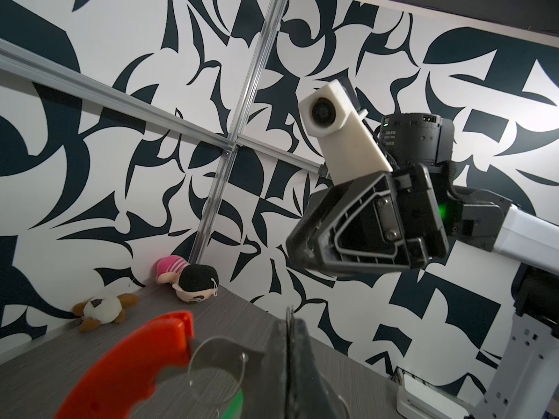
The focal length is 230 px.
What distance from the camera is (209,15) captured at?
0.522 metres

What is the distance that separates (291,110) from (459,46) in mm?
494

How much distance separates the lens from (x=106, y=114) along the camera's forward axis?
0.415 m

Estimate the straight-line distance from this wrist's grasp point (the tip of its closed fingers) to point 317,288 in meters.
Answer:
0.711

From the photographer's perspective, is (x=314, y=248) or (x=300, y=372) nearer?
(x=300, y=372)

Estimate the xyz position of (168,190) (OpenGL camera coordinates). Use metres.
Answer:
(-0.293, 0.049, -0.630)

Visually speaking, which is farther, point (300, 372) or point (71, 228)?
point (71, 228)

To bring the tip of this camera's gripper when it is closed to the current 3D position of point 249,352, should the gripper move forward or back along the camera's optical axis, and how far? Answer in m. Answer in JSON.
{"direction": "forward", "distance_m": 0.032}

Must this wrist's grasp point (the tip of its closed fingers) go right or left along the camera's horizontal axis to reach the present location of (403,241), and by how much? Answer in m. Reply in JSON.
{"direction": "right", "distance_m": 0.083}

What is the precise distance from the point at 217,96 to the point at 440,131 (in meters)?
0.598

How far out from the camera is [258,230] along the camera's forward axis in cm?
81.0

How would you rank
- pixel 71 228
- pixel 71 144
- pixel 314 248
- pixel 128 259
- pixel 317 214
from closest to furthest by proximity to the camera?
pixel 314 248 < pixel 317 214 < pixel 71 144 < pixel 71 228 < pixel 128 259

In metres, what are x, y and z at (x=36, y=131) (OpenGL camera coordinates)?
(-0.346, 0.104, -0.340)

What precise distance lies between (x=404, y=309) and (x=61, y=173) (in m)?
0.863

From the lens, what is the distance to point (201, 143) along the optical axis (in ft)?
2.222

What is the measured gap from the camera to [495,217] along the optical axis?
23.4 centimetres

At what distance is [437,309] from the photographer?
26.78 inches

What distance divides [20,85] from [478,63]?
3.143 feet

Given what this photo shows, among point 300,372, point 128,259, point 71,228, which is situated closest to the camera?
point 300,372

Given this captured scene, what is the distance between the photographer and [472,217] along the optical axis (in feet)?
0.751

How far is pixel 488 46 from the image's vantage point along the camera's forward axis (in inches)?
23.63

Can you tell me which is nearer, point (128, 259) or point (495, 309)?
point (128, 259)

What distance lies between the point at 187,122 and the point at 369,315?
0.729 metres

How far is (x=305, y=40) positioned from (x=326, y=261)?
0.806 meters

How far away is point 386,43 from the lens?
66.5 cm

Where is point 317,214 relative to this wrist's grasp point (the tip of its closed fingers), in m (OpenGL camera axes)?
(0.024, 0.044, -0.062)

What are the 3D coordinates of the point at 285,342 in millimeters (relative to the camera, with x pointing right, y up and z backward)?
(2, -41, -79)
